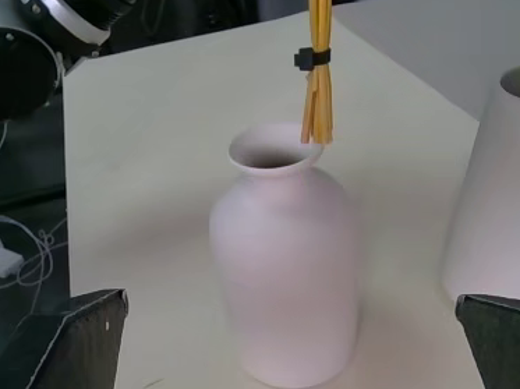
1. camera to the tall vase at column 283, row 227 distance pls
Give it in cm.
24.8 cm
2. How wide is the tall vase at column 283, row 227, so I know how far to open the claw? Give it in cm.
7.1 cm
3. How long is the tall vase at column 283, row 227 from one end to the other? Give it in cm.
14.2 cm
